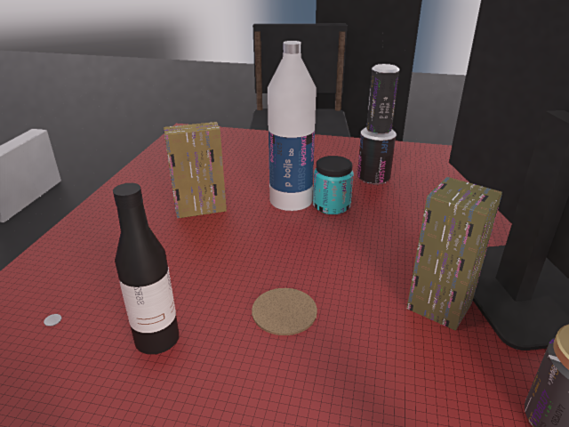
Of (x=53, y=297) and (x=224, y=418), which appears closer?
(x=224, y=418)

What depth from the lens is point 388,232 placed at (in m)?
0.855

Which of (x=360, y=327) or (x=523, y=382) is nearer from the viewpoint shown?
(x=523, y=382)

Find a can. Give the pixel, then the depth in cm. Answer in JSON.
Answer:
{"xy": [375, 157], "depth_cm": 97.9}

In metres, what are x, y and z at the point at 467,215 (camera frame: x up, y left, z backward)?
(-0.003, -0.221, -0.561)

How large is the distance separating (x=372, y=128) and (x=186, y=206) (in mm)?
413

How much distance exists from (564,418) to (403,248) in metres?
0.377

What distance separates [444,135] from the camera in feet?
10.449

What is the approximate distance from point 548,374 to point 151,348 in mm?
463

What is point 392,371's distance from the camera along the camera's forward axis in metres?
0.586

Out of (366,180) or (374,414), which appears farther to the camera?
(366,180)

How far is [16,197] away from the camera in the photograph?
2301mm

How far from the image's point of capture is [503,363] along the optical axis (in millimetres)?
596

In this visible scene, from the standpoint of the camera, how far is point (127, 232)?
0.527 meters

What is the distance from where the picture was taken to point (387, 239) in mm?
835

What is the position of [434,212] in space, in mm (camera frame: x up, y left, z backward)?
(2, -189, -586)

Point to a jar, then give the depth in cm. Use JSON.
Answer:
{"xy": [332, 184], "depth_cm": 86.8}

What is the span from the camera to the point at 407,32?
2.223 metres

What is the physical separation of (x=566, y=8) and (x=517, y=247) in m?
0.316
